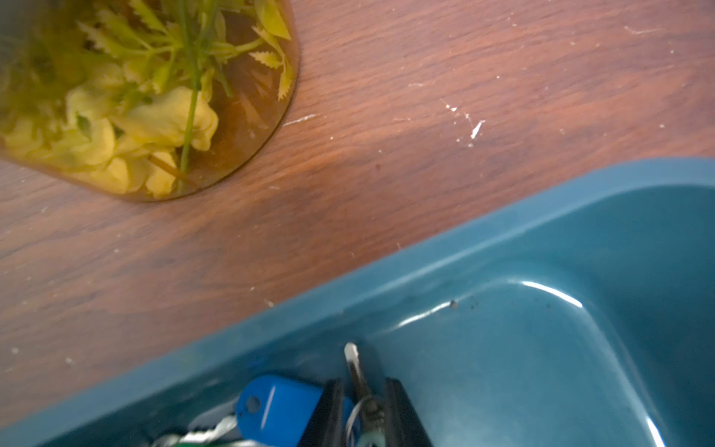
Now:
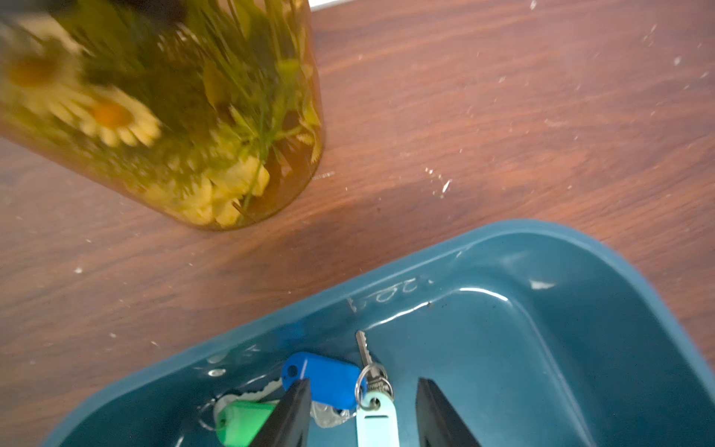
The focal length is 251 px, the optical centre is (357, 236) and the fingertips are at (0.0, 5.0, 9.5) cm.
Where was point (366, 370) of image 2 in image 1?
[361, 405]
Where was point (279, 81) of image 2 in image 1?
out of view
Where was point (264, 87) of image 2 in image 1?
out of view
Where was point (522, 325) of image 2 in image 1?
[591, 334]
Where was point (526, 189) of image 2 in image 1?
[596, 131]
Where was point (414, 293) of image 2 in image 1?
[431, 292]
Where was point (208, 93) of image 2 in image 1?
out of view
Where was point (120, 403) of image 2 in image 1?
out of view
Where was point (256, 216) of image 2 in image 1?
[204, 180]
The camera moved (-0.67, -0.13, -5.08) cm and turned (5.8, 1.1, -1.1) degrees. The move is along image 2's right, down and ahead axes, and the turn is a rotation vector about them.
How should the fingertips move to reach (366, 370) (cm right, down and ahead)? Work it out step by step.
In image 1: (361, 405)
Lens distortion: small
Corrected for the turn = (361, 405) rotated by (-5.8, -1.1, 1.1) degrees = (353, 445)
Parallax in y = 445 - 370 = 75 px
Pixels from centre = 445 - 236 = 209 px
Depth = (focal length × move down - pixels from centre × move ahead) / parallax = (251 × (-0.13) - 209 × (-5.08)) / 75 = (-32.63 - (-1061.72)) / 75 = 1029.09 / 75 = 13.7 cm
Right of the camera ≈ 0.5 cm
Down from the camera ≈ 6.8 cm
Offset = (right, down, depth) - fingertips = (0.5, 6.8, 13.7) - (0.0, 5.0, 9.5) = (0.5, 1.8, 4.2) cm
Between the fingers? no
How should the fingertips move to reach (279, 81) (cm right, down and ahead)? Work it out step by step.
In image 1: out of view, so can't triangulate
Estimated depth ≈ 10.5 cm
Right of the camera ≈ -3.3 cm
Down from the camera ≈ -6.1 cm
Offset = (right, down, depth) - fingertips = (-3.3, -6.1, 10.5) - (0.0, 5.0, 9.5) = (-3.3, -11.1, 1.0) cm
Between the fingers? no
